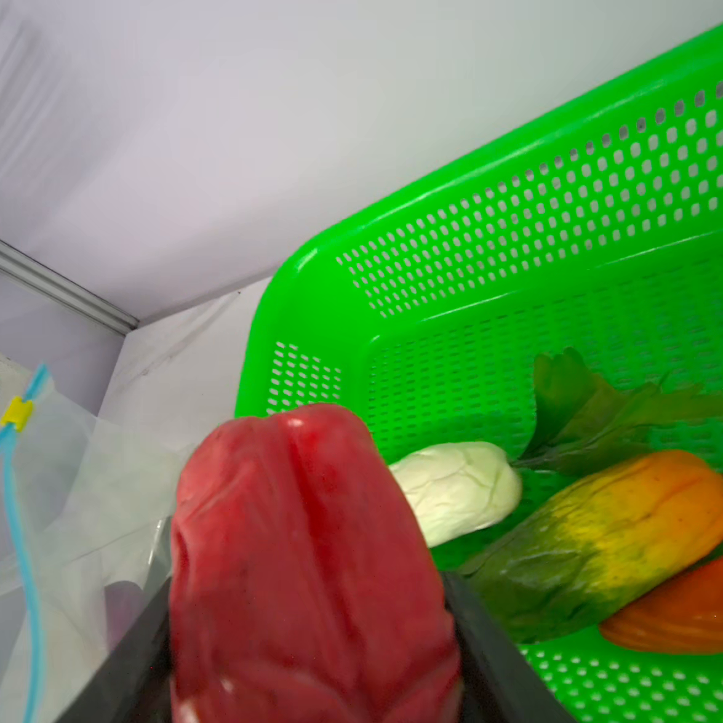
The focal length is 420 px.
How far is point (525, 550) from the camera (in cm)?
19.3
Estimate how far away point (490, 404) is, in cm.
27.6
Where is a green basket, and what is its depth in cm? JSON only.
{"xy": [676, 226], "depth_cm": 23.7}
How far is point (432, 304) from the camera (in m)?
0.321
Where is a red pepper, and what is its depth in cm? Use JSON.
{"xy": [315, 644], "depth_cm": 6.9}
